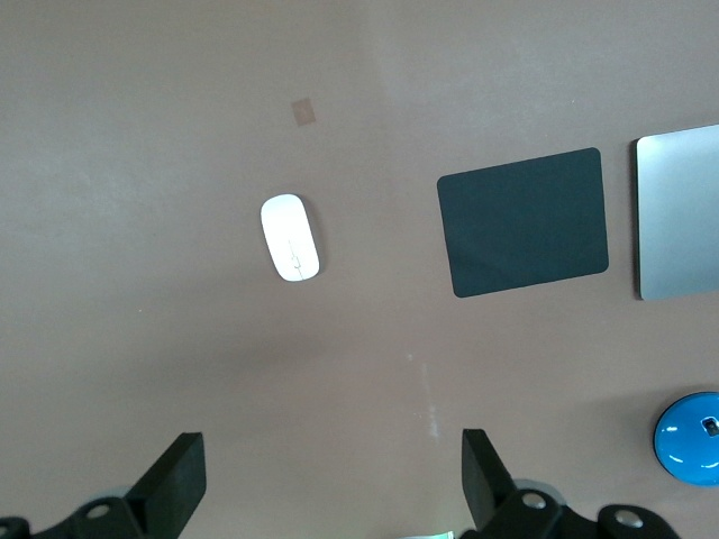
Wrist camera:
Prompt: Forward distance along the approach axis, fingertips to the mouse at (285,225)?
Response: Around 40.2 cm

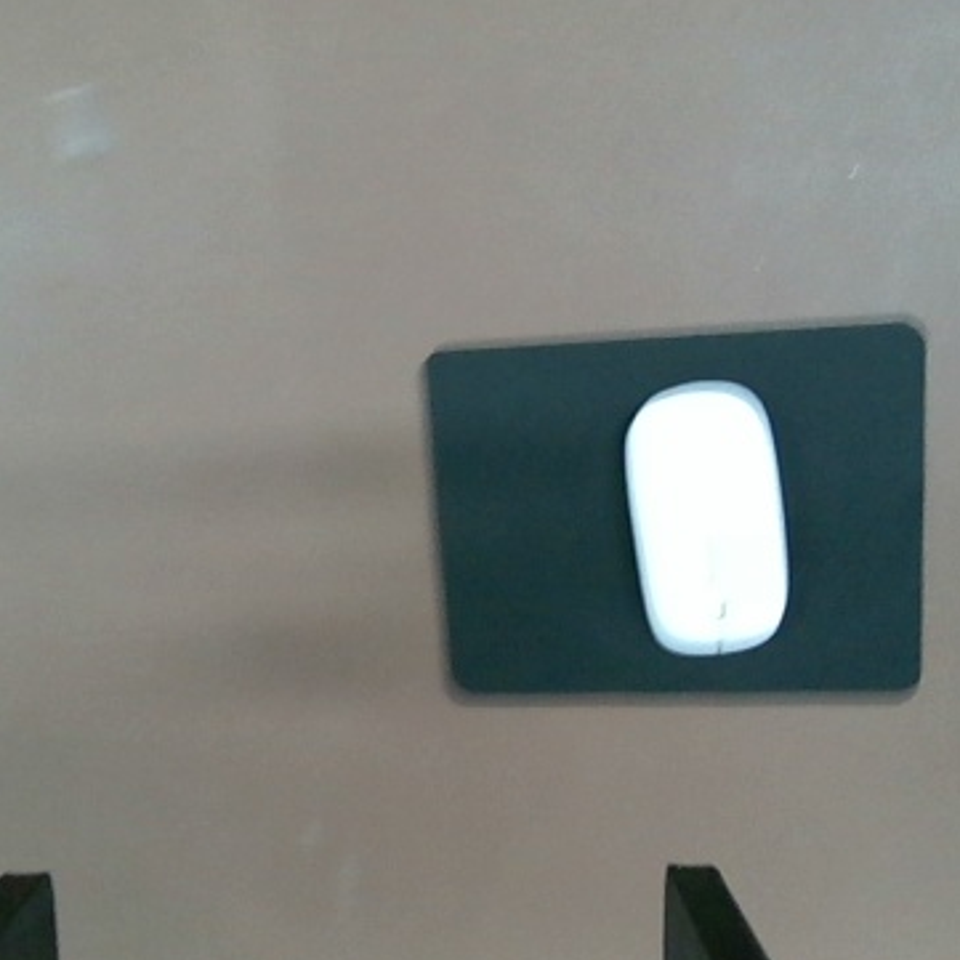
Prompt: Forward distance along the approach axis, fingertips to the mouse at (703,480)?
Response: Around 26.2 cm

